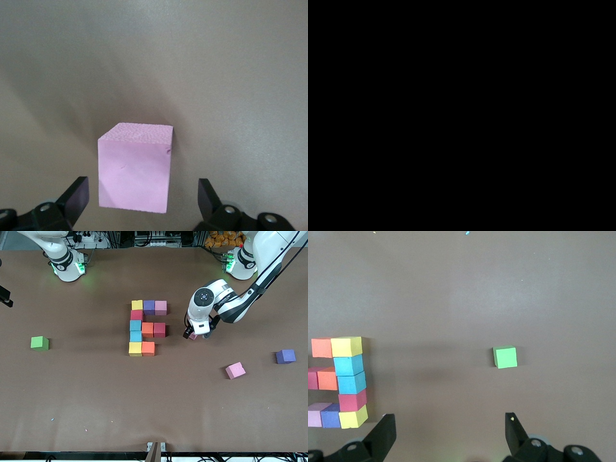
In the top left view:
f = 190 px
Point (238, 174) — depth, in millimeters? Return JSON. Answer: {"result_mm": 204}
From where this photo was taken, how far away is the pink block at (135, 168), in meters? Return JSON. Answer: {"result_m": 0.152}
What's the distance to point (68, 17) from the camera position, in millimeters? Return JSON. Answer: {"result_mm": 194}
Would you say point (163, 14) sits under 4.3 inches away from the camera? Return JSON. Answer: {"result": false}
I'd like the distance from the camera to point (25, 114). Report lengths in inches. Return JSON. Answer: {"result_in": 8.7}
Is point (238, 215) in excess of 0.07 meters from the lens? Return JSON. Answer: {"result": true}
